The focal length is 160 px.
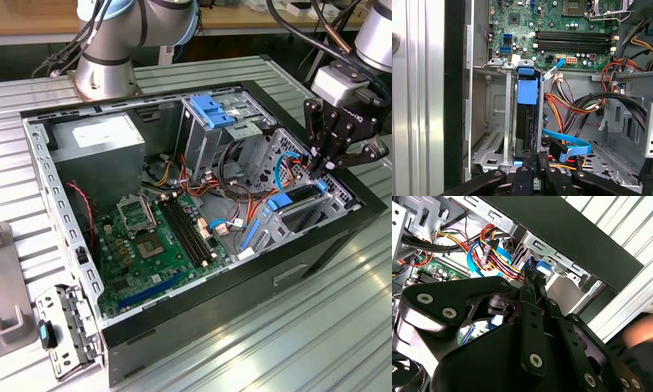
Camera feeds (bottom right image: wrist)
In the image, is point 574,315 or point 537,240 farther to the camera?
point 537,240

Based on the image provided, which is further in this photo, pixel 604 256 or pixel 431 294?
pixel 604 256

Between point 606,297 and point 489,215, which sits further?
point 606,297

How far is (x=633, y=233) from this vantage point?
1.043 ft

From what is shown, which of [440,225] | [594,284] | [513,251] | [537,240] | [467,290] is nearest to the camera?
[467,290]

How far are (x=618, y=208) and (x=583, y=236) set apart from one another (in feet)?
0.72

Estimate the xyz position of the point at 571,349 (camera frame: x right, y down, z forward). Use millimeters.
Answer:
(24, 28, 79)

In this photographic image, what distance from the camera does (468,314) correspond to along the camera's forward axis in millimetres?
90

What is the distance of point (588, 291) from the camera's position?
0.18 meters

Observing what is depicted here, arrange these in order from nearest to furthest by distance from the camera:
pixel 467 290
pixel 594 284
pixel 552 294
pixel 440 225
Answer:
pixel 467 290
pixel 594 284
pixel 440 225
pixel 552 294

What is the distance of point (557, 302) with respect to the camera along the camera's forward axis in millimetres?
271

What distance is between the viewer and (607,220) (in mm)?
305

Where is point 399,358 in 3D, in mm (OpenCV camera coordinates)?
(-262, 139, 342)

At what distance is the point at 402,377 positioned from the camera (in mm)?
319

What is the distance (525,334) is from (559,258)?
4.20 inches

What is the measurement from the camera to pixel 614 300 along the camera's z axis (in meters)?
0.39

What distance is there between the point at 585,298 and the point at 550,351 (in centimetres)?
12.0

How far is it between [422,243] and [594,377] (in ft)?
0.85

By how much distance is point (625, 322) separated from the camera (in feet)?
1.40

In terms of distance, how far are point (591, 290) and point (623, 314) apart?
0.986 ft

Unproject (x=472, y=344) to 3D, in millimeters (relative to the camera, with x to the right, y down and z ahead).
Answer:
(-20, 21, 67)

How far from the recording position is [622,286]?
0.17 metres

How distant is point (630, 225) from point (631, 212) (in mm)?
22
